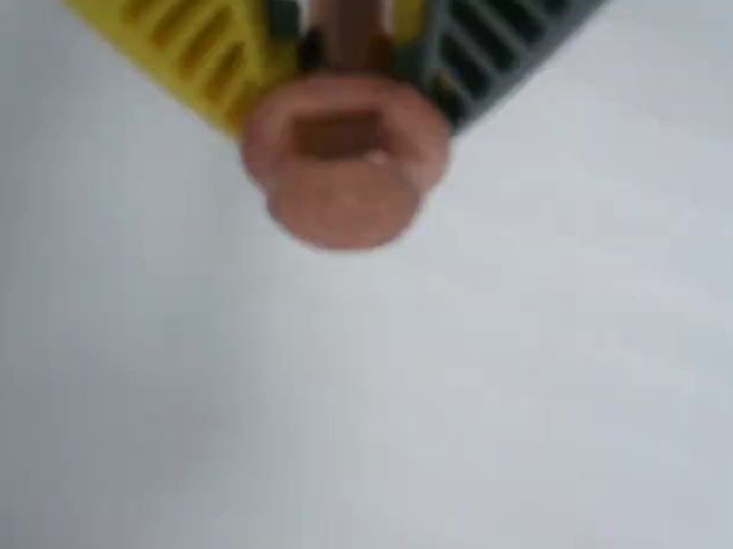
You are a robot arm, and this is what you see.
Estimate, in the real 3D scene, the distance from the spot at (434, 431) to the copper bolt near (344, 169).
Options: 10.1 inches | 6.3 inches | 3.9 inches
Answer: 6.3 inches
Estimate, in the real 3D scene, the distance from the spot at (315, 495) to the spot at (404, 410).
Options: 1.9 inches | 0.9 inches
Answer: 1.9 inches
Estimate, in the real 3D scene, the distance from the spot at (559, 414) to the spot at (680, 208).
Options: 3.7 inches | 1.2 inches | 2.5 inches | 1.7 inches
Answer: 3.7 inches
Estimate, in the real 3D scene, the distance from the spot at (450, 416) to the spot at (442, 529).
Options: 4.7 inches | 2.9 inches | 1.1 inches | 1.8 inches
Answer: 1.8 inches
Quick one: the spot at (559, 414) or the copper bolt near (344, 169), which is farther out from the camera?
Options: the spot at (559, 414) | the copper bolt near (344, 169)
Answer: the spot at (559, 414)
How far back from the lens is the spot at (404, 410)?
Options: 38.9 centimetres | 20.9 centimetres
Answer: 20.9 centimetres
